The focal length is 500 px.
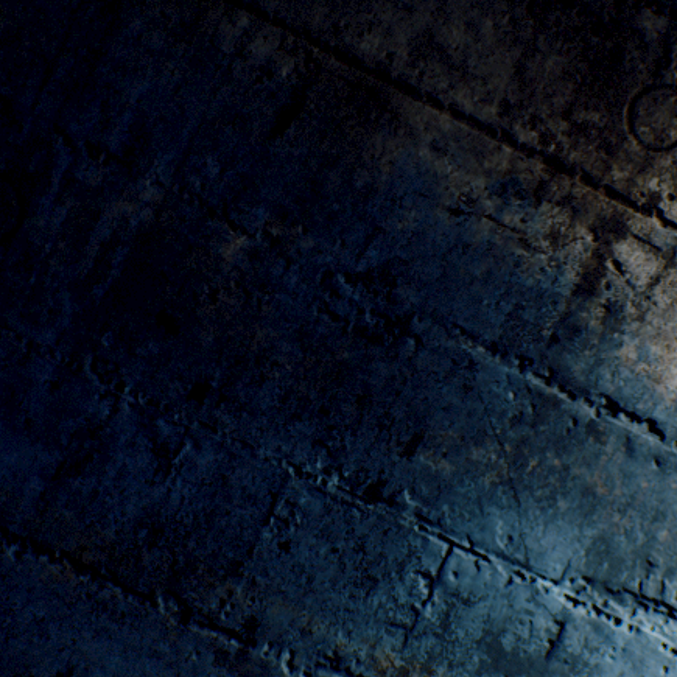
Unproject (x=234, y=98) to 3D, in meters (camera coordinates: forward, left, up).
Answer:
(0.79, 0.18, 0.41)

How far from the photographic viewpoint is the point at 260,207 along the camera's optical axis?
2.70 ft

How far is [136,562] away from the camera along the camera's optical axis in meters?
0.88

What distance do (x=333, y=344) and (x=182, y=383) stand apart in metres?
0.27

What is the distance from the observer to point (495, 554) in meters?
0.97

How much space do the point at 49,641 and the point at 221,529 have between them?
13.9 inches

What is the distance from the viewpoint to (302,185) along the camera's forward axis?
827mm

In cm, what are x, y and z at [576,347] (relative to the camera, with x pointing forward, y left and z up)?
(94, -42, -1)

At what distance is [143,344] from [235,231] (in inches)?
9.8

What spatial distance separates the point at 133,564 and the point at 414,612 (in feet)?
1.65

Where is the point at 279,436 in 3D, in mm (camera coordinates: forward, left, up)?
(884, 107, -165)

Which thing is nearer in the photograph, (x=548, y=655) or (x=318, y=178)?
(x=318, y=178)

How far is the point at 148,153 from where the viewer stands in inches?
30.7

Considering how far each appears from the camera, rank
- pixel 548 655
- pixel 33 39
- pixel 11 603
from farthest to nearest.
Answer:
1. pixel 548 655
2. pixel 11 603
3. pixel 33 39

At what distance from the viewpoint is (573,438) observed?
3.15ft

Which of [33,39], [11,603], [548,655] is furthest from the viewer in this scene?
[548,655]

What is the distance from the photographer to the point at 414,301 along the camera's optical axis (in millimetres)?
884

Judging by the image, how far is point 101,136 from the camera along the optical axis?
766mm

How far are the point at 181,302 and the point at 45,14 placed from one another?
1.73ft

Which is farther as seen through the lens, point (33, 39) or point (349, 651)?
point (349, 651)

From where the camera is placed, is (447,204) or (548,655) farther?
(548,655)

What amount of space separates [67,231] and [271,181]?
1.16ft

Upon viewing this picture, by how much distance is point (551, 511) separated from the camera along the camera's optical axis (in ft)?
3.20
